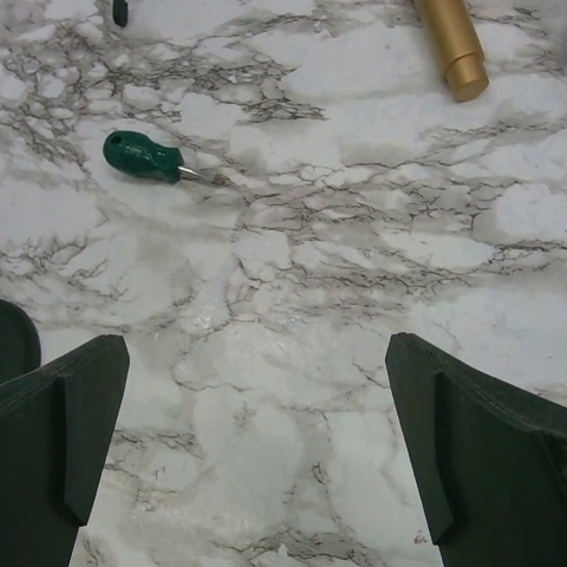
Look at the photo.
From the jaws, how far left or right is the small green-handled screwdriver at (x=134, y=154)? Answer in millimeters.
left: 100 millimeters
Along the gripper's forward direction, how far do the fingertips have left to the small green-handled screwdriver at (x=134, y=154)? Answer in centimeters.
22.4 centimeters
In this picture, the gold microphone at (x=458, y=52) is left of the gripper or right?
right
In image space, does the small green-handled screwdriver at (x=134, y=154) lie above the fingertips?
yes
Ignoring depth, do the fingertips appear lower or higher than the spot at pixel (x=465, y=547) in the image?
higher
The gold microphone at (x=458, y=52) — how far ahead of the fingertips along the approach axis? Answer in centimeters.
26.0 centimeters
